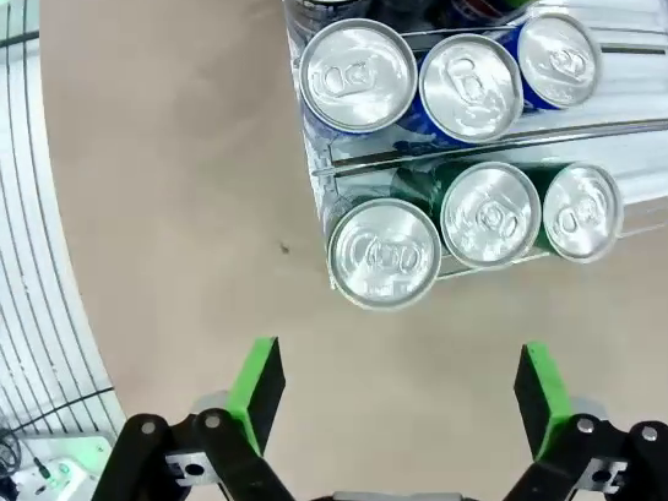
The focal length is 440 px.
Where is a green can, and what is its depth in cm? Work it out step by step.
Position in the image: (483, 205)
Opposite edges: (466, 162), (466, 265)
Size in the image = 265 − 162 = 103 px
True size ≈ 4.9 cm
Depth = focal length × true size / size in the image = 440 × 4.9 / 103 = 20.9 cm
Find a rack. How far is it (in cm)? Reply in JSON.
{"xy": [635, 125], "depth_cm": 36.2}
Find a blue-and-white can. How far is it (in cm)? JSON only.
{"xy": [554, 48], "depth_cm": 19.9}
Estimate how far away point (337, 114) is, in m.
0.19
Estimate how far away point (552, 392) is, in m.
0.10
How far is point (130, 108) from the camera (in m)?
0.29
